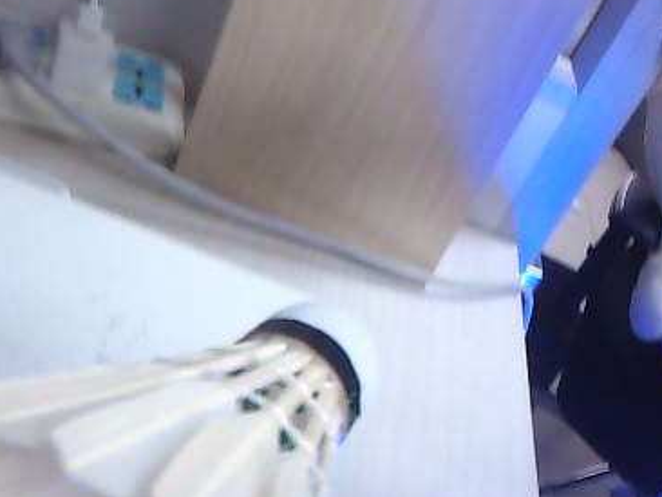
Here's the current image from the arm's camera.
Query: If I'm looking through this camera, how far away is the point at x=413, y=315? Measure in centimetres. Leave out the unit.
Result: 58.2
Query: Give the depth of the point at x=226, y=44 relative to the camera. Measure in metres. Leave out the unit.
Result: 0.526
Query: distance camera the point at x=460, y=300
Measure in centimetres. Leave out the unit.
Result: 61.6
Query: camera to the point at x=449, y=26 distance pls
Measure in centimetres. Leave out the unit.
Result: 50.2
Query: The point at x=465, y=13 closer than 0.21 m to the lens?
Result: no
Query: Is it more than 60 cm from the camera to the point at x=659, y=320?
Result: yes
